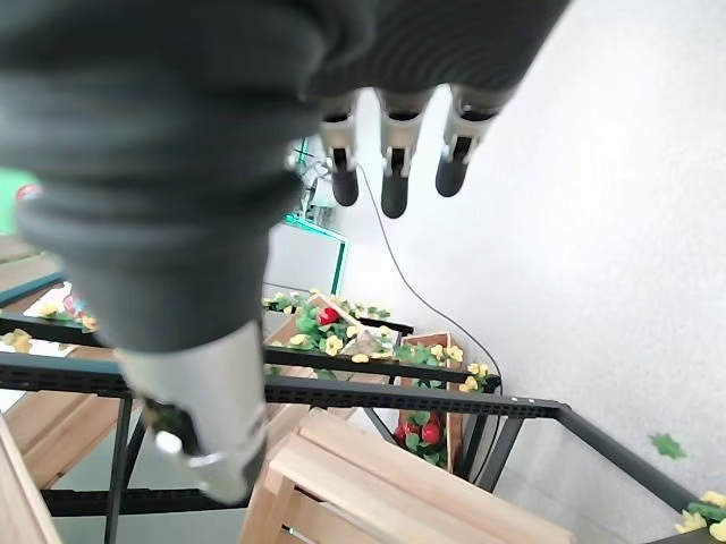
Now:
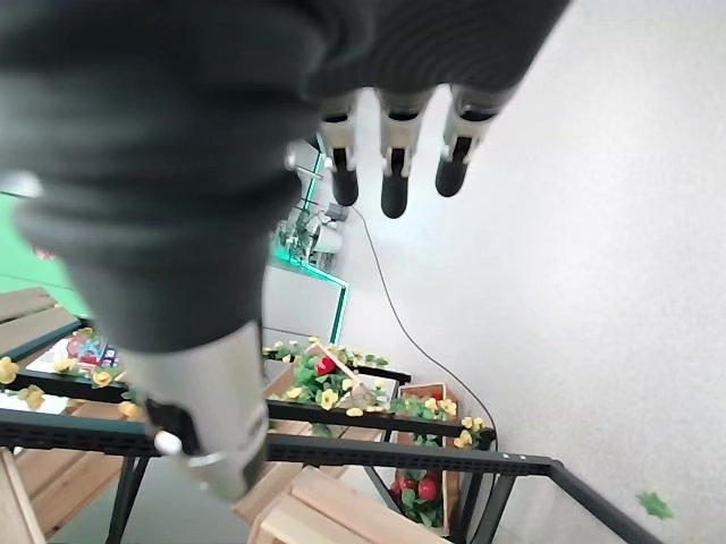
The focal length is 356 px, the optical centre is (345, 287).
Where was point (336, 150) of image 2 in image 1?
on the gripper
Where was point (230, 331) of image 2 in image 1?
on the gripper
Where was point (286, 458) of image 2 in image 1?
[293, 400]
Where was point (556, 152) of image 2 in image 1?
[579, 81]
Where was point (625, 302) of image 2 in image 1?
[648, 241]
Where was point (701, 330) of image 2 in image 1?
out of view
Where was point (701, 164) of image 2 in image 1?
out of view
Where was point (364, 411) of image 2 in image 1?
[370, 358]
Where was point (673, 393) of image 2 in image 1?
[693, 334]
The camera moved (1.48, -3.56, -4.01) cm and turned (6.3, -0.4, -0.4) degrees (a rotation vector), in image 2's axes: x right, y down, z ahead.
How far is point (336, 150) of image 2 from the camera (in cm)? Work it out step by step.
Match in image 1: it moves with the camera, so can't triangulate
Depth by eye ≈ 16.3 cm
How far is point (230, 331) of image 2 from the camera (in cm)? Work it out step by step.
Match in image 1: it moves with the camera, so can't triangulate
Depth by eye ≈ 6.8 cm
